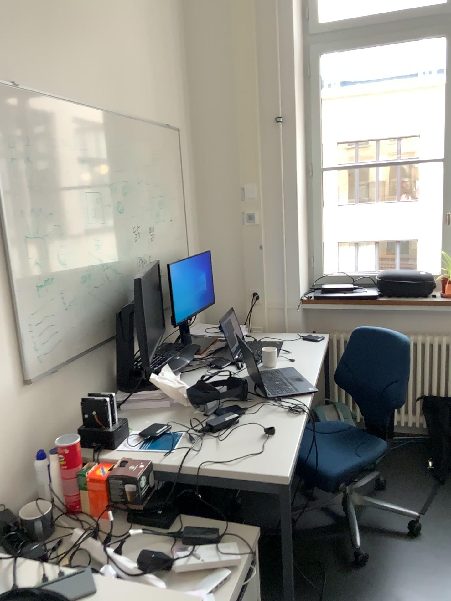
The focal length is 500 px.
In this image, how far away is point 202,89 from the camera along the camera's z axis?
3.13m

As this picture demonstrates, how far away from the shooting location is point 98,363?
84.4 inches

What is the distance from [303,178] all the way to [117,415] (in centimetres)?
198

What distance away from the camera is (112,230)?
7.41ft

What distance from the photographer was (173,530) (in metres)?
1.53

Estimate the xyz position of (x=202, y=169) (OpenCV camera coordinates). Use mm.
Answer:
(-146, -808, 3225)

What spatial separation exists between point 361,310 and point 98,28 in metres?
2.17

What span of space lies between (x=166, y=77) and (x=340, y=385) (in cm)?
196

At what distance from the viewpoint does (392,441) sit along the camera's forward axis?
3225 mm

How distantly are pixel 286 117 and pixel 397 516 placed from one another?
7.44 feet

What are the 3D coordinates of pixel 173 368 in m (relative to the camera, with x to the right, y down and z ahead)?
(-0.25, 0.36, 2.42)

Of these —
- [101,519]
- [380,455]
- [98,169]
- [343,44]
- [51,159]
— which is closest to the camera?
[101,519]

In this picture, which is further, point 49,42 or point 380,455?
point 380,455

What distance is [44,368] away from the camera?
1.82 m

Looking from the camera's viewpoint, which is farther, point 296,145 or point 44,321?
point 296,145

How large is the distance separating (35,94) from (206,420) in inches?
53.2

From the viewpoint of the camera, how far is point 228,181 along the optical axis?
10.4ft

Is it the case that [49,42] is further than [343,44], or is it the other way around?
[343,44]

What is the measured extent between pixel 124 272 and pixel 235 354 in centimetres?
77

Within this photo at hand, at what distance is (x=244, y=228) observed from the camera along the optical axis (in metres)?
3.18

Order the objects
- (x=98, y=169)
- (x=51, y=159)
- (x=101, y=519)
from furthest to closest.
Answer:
1. (x=98, y=169)
2. (x=51, y=159)
3. (x=101, y=519)

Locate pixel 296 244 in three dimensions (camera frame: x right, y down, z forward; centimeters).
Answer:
(45, -31, 313)

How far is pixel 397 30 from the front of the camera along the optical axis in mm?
2996
